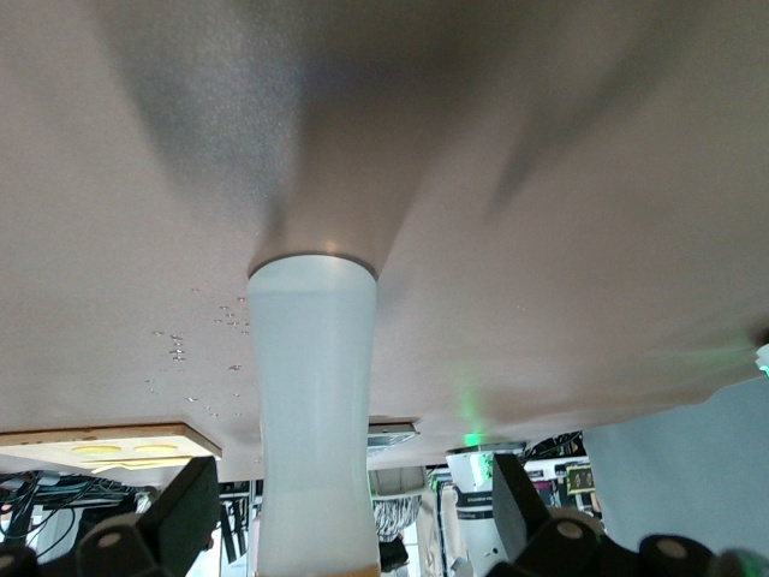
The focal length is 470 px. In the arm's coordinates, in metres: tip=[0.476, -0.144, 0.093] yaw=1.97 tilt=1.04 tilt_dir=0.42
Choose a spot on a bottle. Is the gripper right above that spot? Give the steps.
Bottle: at (313, 397)
Where the gripper would land: (347, 216)
Error right in the picture: about -0.022 m
Error up in the picture: about -0.046 m
Picture right, in the arm's axes = (cos(yaw), sin(yaw)) = (cos(1.97), sin(1.97)) = (-0.389, 0.921)
Picture up, in the arm's axes = (-sin(yaw), cos(yaw)) = (-0.921, -0.389)
Move = error right * picture right + error up * picture up = -0.022 * (-0.389, 0.921) + (-0.046) * (-0.921, -0.389) = (0.051, -0.002) m
New position = tip + move = (0.476, -0.144) + (0.051, -0.002) = (0.527, -0.146) m
Length of the move = sqrt(0.051^2 + (-0.002)^2) = 0.051 m
Lined up (within 0.02 m)? 0.051 >= 0.02, so no
